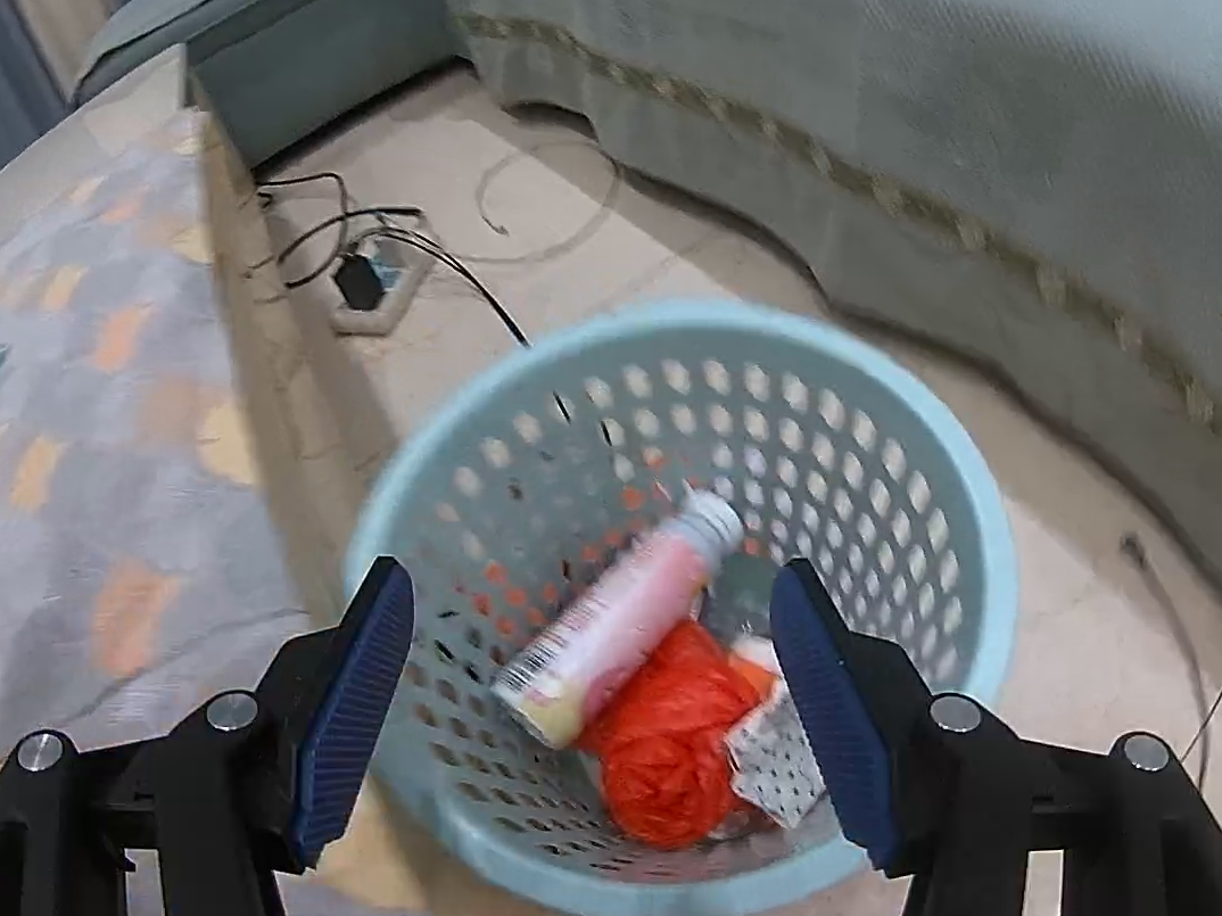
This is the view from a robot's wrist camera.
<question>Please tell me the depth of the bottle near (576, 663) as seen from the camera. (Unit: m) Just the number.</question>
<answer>0.347</answer>
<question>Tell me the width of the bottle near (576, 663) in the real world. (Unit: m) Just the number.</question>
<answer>0.049</answer>
